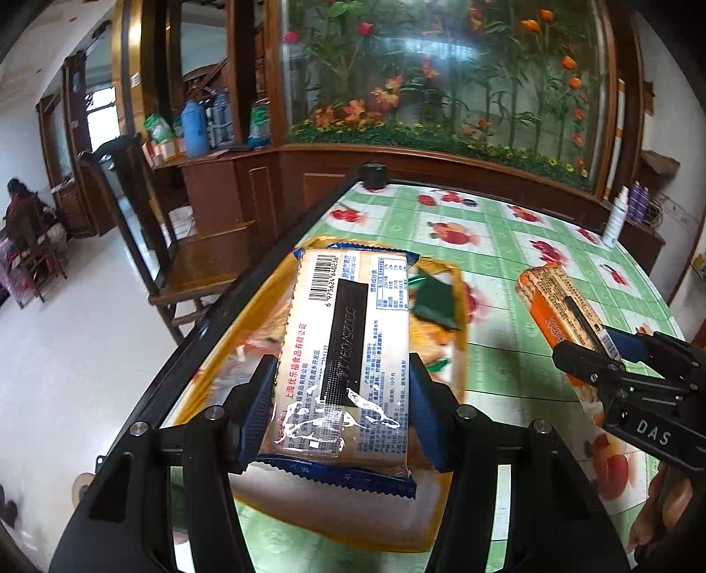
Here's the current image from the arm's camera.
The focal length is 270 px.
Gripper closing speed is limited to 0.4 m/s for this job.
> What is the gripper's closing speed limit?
0.4 m/s
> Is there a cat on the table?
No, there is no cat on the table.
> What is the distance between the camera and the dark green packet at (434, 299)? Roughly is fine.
approx. 26 cm
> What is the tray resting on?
The table with the fruit-patterned cover
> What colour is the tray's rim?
Yellow-orange
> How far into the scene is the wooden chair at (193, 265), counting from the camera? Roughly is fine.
approx. 87 cm
